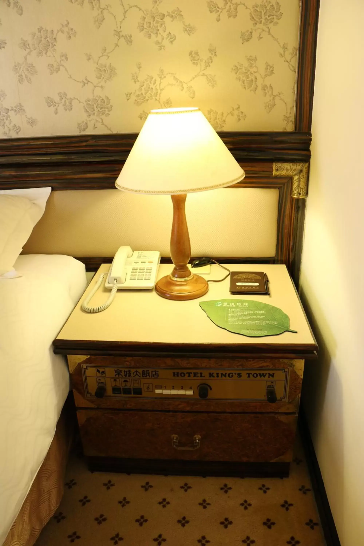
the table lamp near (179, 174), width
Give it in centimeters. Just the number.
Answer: 29.3
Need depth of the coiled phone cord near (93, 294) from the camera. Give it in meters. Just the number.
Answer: 1.584
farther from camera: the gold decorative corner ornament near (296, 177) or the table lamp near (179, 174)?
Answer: gold decorative corner ornament
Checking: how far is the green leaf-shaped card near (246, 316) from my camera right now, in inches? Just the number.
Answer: 57.9
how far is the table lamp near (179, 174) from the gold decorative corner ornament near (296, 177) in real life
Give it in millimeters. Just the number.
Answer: 415
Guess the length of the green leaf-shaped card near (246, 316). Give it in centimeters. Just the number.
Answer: 23.9
